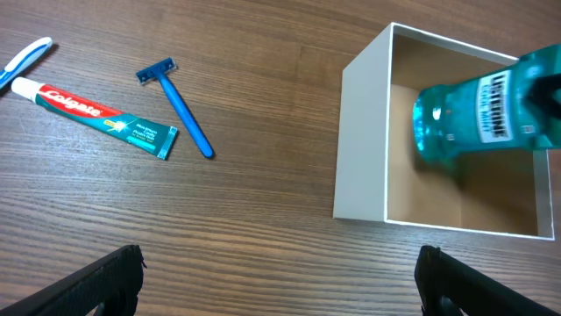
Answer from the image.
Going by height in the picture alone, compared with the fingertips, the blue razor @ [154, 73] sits higher.
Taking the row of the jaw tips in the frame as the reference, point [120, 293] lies below it.
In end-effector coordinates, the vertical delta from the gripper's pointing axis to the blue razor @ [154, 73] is 1 in up.
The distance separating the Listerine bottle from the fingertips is 9 in.
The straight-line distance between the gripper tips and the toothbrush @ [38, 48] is 13 in.
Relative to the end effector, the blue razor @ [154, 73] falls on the left.
